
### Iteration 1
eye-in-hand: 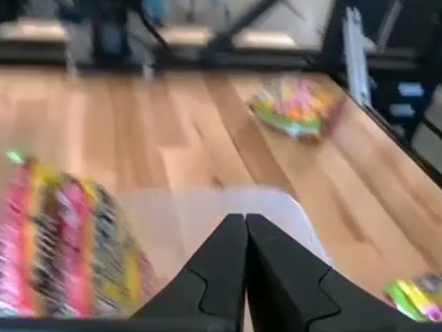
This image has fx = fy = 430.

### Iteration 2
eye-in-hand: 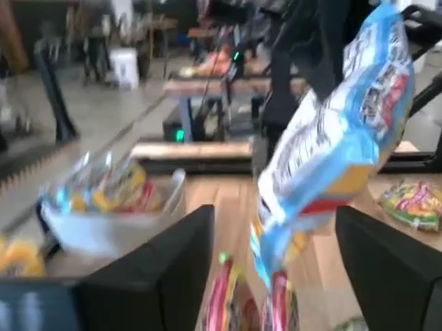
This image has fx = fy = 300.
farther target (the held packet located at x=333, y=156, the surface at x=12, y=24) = the surface at x=12, y=24
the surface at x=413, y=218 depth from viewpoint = 45.0 centimeters
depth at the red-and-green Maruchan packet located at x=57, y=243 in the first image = 22.0 centimeters
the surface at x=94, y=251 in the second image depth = 48.5 centimeters
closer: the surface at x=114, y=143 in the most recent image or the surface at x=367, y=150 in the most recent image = the surface at x=367, y=150 in the most recent image
